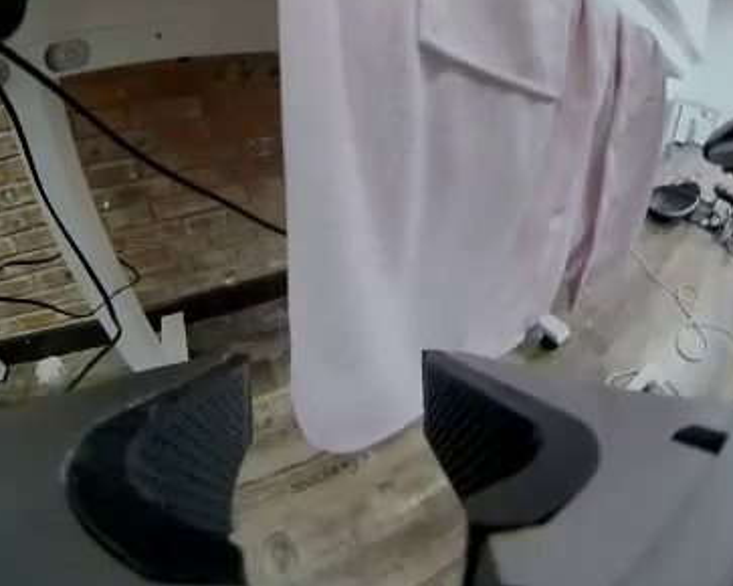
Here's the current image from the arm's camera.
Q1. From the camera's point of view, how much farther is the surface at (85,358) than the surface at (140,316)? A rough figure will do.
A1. 0.23 meters

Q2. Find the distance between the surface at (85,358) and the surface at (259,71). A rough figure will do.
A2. 0.87 meters

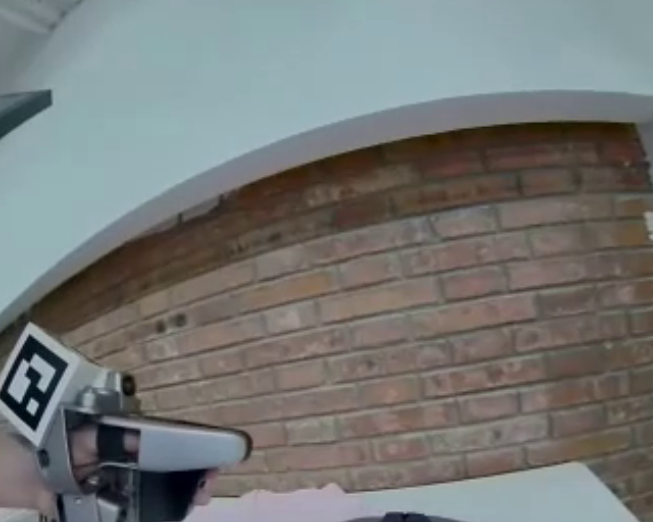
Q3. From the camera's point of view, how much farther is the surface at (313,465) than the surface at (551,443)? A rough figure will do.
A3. 0.15 meters

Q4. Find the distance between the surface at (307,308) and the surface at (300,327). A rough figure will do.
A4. 0.04 meters

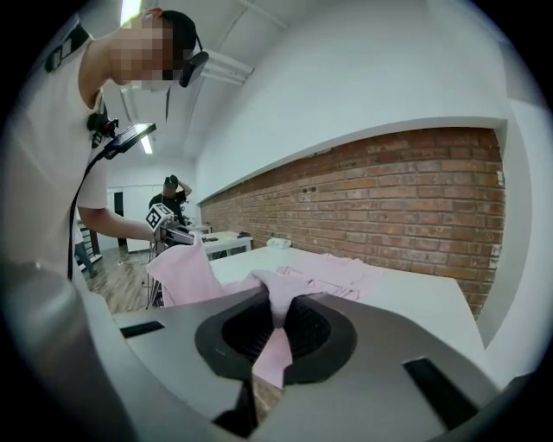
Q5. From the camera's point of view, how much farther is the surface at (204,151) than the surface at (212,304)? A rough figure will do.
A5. 2.63 meters

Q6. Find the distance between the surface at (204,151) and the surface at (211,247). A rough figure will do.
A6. 2.77 meters

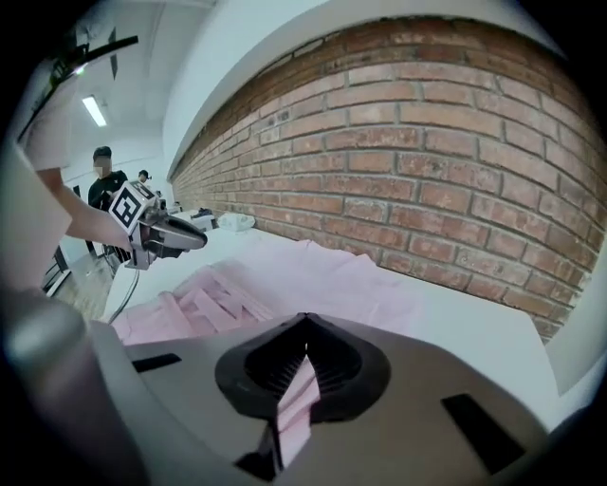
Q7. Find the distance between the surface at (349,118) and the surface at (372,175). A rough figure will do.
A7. 0.16 meters

